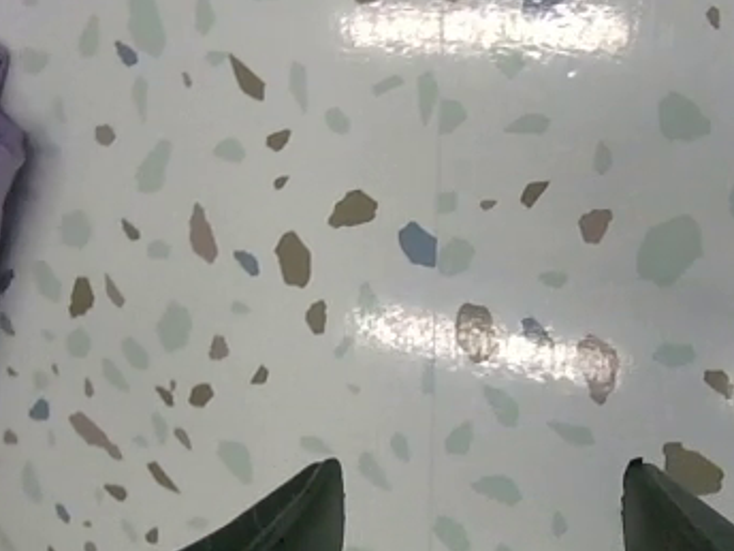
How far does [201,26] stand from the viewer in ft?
0.981

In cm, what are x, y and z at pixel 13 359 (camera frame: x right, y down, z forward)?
(-15.4, 3.8, 39.1)

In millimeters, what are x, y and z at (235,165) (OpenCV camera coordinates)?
(-44, -37, 302)

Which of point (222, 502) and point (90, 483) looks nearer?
point (222, 502)

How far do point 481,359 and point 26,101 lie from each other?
0.689 ft

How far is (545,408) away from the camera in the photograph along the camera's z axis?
0.252m

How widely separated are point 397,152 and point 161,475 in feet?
0.578

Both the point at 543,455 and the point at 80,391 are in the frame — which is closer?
the point at 543,455

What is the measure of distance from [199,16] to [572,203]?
14.4cm

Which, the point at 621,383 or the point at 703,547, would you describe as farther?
the point at 621,383

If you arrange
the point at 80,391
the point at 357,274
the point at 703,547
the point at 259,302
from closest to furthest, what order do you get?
the point at 703,547, the point at 357,274, the point at 259,302, the point at 80,391

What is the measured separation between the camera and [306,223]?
290 mm

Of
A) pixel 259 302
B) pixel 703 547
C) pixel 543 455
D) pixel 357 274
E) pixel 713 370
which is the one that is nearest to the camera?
pixel 703 547

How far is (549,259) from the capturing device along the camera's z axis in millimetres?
244

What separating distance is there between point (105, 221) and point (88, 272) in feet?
0.081

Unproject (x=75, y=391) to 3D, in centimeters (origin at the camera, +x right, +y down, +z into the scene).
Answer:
(-12.3, 5.0, 37.3)

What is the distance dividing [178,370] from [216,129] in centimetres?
9.5

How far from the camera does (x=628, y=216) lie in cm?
22.9

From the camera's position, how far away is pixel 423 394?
0.905 feet

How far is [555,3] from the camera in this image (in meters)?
0.231

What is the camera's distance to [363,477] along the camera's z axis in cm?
29.6

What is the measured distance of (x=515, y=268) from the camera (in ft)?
0.821

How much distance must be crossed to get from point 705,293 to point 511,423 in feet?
0.244
